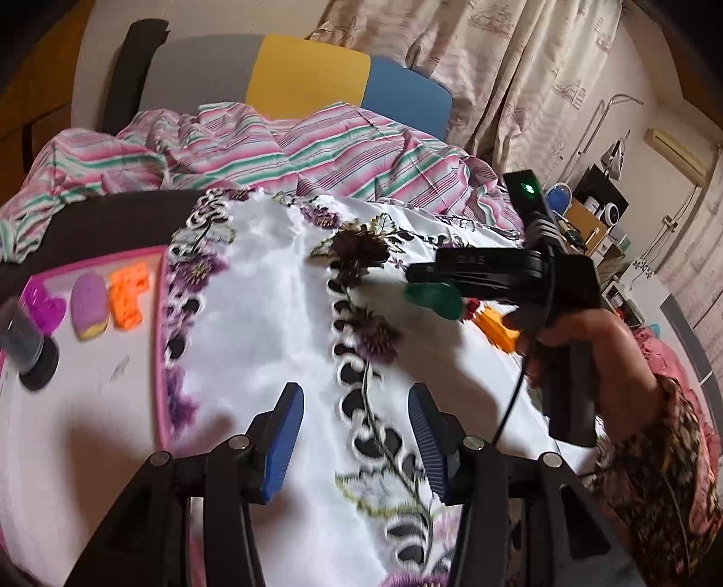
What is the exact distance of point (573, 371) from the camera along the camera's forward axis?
144 mm

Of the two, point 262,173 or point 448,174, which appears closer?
point 262,173

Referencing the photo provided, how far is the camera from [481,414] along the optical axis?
231 millimetres

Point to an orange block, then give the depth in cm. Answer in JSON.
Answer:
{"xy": [128, 296], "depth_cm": 17.4}

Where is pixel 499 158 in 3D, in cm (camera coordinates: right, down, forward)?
(67.8, -74.2, 103.3)

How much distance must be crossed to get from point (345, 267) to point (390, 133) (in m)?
0.56

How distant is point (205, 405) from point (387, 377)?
14.4 cm

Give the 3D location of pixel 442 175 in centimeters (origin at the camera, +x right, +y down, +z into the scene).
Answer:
(21.0, -33.9, 59.0)

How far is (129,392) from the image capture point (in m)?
0.14

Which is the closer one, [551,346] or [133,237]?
[551,346]

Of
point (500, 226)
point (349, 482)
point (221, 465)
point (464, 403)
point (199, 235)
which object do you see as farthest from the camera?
point (500, 226)

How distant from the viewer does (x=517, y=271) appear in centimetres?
15.2

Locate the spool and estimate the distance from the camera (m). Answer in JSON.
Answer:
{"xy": [434, 300], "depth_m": 0.254}

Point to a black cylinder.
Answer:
[27,352]

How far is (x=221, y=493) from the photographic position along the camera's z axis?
0.177ft

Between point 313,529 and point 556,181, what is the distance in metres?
2.36

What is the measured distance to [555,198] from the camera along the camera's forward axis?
1.54m

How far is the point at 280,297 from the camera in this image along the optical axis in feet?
0.83

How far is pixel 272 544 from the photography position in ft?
0.39

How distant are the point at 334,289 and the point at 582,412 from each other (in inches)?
9.78

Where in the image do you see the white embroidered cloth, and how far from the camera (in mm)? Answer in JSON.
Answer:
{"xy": [270, 316], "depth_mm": 234}

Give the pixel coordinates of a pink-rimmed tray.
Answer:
[157, 316]
